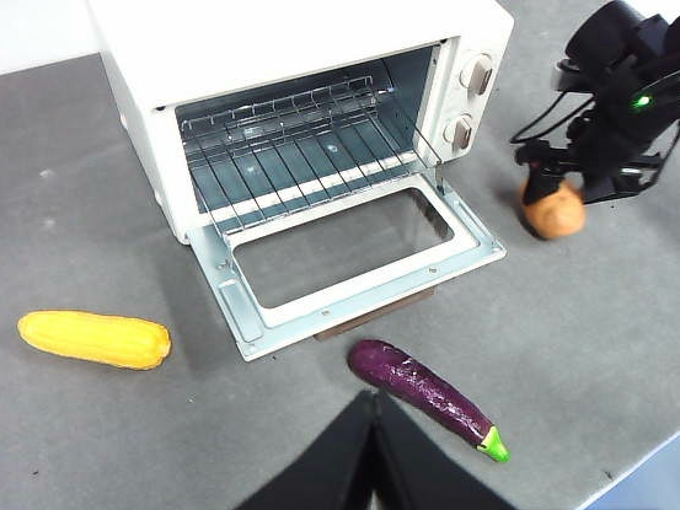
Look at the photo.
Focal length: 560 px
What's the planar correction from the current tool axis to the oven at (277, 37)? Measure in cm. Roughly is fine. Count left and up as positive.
+8, +11

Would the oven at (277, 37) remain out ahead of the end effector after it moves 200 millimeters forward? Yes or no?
Yes

